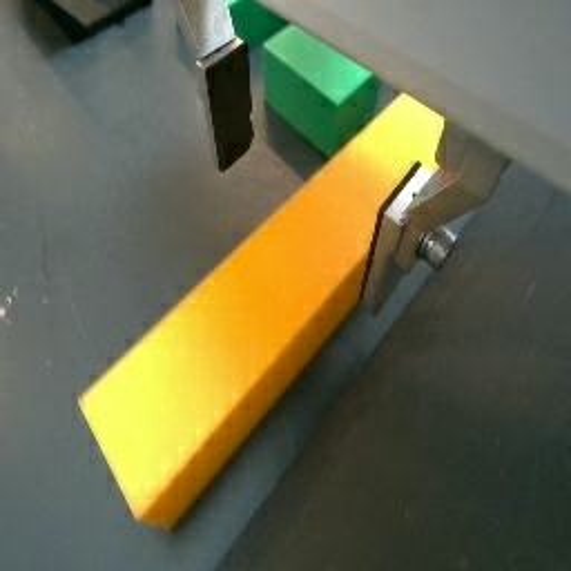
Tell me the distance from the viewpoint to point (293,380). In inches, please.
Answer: roughly 6.2in
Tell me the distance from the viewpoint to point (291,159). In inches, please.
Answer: roughly 8.5in
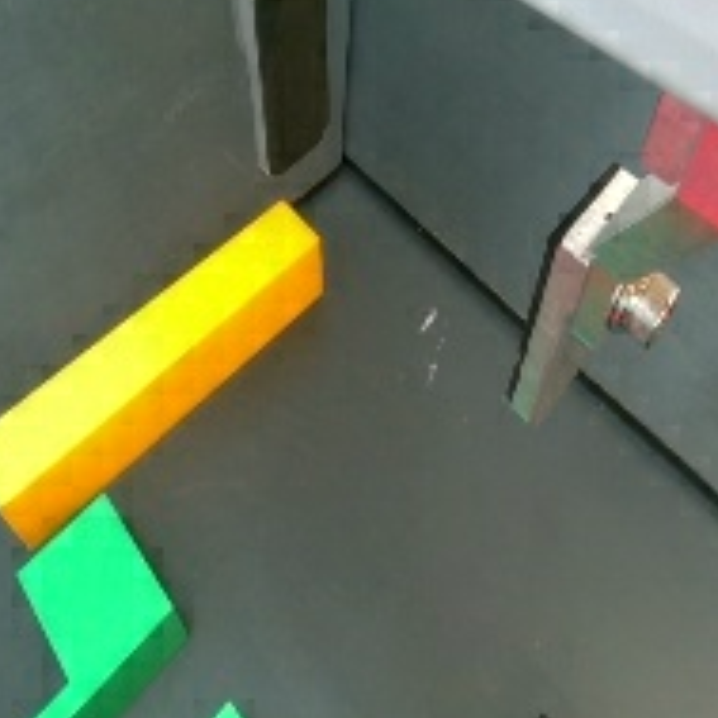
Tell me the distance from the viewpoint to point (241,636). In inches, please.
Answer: roughly 11.3in
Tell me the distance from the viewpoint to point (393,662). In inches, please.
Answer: roughly 11.1in
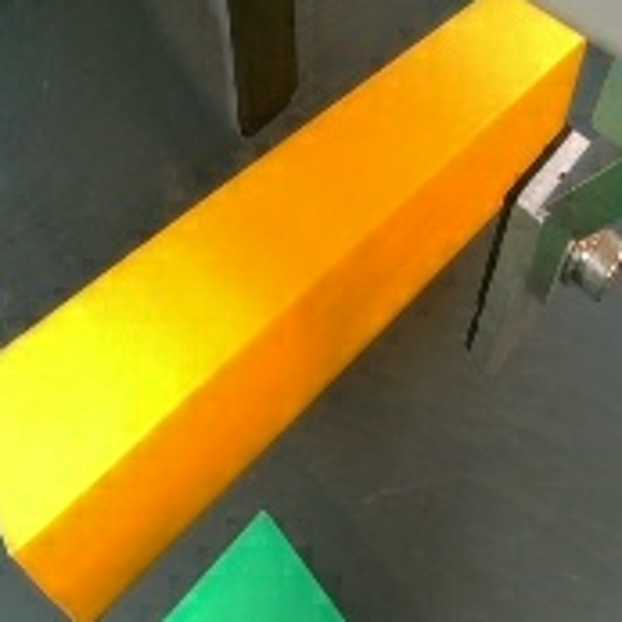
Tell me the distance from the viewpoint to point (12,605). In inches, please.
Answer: roughly 5.4in
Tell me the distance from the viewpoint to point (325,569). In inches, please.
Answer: roughly 5.5in
